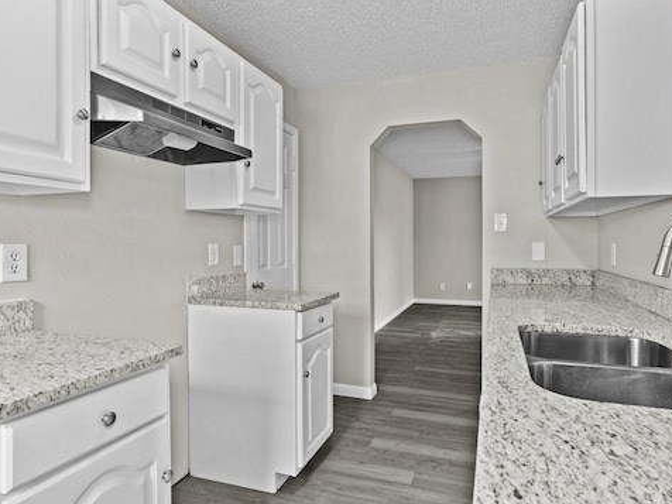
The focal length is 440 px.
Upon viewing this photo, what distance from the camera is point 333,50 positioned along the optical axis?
2689 millimetres

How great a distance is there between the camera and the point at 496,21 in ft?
7.62

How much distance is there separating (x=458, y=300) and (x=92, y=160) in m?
6.74

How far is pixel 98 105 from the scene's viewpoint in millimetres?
1395

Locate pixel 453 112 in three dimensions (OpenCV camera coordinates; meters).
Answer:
(0.82, -0.97, 3.00)

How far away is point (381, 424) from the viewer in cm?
279

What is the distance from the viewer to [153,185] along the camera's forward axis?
2.03 meters

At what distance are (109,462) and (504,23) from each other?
2601 millimetres

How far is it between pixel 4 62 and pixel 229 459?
6.04 feet

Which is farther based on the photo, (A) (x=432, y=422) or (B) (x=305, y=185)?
(B) (x=305, y=185)

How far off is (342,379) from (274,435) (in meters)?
1.28

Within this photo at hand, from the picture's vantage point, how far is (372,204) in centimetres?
327

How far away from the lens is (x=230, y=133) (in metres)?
2.05

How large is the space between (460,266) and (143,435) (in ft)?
22.8

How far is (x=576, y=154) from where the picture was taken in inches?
68.7

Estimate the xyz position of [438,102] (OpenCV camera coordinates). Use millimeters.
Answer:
(721, -1051, 3043)

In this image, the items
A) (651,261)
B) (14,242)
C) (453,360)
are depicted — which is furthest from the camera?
(453,360)

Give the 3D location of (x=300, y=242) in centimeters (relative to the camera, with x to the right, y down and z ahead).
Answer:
(-27, -8, 343)

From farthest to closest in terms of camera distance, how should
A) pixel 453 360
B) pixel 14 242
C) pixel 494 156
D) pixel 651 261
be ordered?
1. pixel 453 360
2. pixel 494 156
3. pixel 651 261
4. pixel 14 242

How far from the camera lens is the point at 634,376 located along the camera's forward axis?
42.5 inches

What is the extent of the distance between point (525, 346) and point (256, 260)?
1793 mm
